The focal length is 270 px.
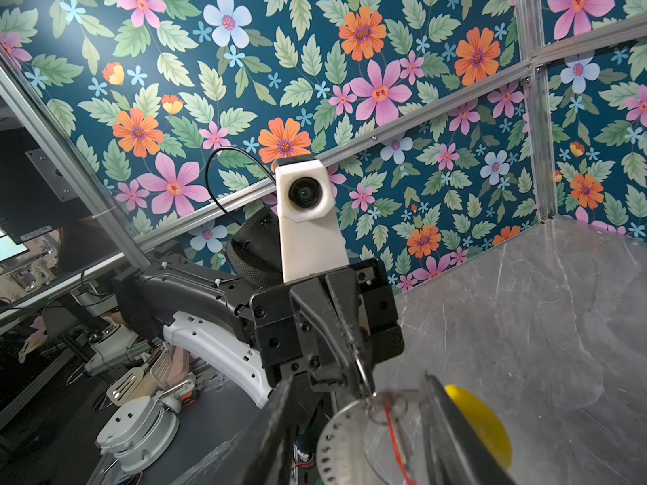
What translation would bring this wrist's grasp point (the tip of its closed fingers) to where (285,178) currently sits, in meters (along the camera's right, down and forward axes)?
(-0.033, -0.085, 0.074)

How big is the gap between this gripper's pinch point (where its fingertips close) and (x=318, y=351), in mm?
83

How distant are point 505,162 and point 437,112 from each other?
0.26 m

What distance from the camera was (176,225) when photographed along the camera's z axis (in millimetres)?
650

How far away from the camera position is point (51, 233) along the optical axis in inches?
27.98

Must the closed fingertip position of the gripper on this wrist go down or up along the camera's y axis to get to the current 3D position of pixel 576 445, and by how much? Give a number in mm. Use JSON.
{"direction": "down", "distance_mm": 202}

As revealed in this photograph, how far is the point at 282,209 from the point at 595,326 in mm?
571

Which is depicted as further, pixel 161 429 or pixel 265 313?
pixel 161 429

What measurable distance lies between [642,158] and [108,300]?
1.28 m

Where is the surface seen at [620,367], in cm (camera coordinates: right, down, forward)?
(44.4, 17.7, 35.9)

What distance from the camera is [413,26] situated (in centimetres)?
57.8

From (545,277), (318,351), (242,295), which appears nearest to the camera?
(318,351)

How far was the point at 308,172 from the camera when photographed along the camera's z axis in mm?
170

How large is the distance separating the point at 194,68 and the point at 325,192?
56.3 centimetres

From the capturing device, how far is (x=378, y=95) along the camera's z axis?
2.033 ft

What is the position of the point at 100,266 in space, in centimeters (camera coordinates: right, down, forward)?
(-54.4, 5.5, 75.1)

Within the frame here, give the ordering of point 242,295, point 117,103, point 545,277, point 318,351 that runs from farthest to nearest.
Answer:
point 117,103
point 545,277
point 242,295
point 318,351

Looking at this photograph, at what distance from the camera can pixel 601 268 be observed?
50.0cm

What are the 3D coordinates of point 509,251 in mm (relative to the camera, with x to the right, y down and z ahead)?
(491, 23, 663)

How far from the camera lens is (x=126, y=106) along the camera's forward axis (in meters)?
0.59

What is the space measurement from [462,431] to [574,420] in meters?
0.46

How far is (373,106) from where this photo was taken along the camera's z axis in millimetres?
627

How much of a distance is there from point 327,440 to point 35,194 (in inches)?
35.26

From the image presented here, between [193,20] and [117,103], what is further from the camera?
[117,103]

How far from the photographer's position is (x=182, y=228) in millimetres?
659

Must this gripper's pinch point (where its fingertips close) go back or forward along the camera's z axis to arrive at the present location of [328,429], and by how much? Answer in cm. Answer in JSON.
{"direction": "back", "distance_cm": 2.5}
